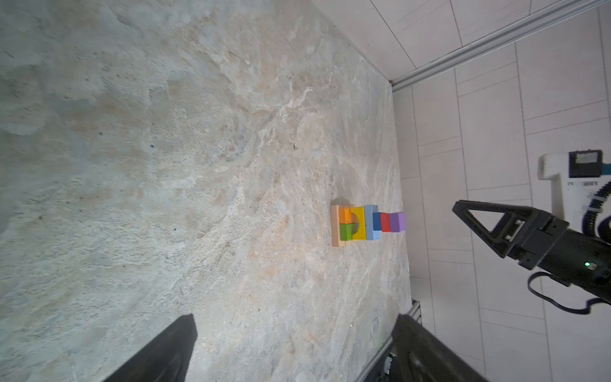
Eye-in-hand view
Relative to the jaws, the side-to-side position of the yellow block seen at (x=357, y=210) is 124 mm to the right.
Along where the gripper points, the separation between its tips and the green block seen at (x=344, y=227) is 282 mm.
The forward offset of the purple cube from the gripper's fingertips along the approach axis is 251 mm.
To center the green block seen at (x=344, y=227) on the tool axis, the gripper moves 100 mm to the right and 133 mm down.
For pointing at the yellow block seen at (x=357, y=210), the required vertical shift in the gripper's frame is down.
